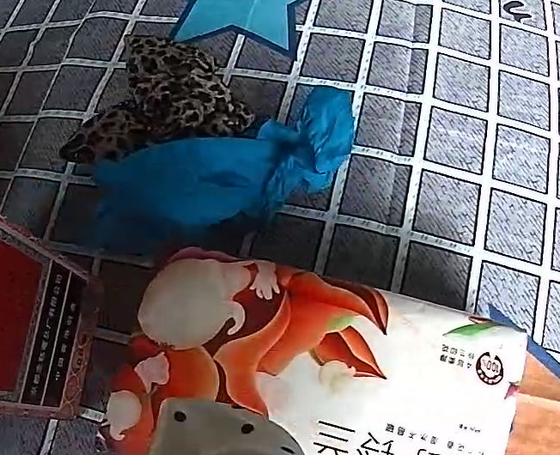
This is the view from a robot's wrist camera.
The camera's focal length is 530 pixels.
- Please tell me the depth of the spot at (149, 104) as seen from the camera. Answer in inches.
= 10.3
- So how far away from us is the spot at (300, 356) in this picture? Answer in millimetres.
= 184
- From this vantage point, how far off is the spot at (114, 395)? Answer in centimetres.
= 18.6
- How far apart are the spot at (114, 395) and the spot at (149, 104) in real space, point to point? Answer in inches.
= 5.9
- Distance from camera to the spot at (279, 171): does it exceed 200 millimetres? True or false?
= true
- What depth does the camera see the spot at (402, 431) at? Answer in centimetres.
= 17.1
